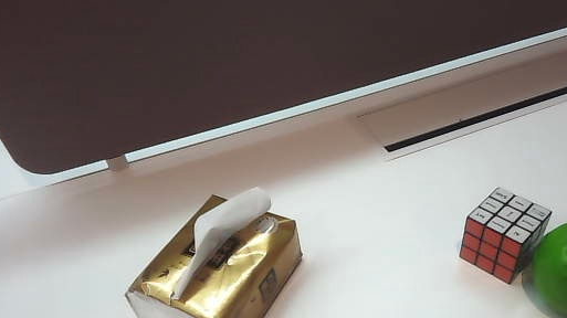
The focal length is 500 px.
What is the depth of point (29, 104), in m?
0.53
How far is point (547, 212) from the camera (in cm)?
47.4
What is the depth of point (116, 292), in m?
0.50
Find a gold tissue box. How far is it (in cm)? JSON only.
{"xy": [226, 300], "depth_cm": 41.5}
